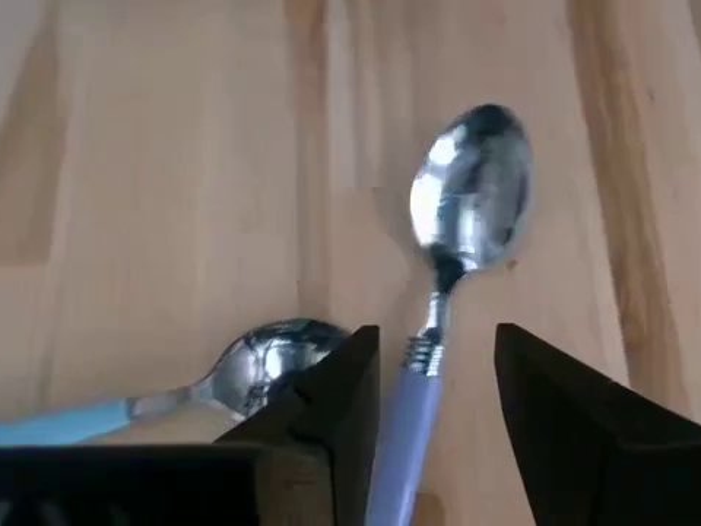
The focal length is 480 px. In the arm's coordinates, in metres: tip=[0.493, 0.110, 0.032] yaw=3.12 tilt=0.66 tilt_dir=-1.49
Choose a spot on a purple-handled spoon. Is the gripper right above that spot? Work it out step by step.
Purple-handled spoon: at (422, 351)
Spot straight below the gripper: (439, 360)
Offset right in the image ~ -0.005 m
Offset up in the image ~ 0.003 m
Image right, in the arm's axes = (cos(yaw), sin(yaw)) = (cos(3.12), sin(3.12)) = (-1.000, 0.022)
Image up, in the arm's axes = (-sin(yaw), cos(yaw)) = (-0.022, -1.000)
Move = offset right * image right + offset up * image up = -0.005 * (-1.000, 0.022) + 0.003 * (-0.022, -1.000) = (0.005, -0.003) m
Target = tip + move = (0.493, 0.110) + (0.005, -0.003) = (0.498, 0.107) m
Length of the move = sqrt(0.005**2 + (-0.003)**2) = 0.006 m
Lined up (within 0.02 m)? 0.006 < 0.02, so yes
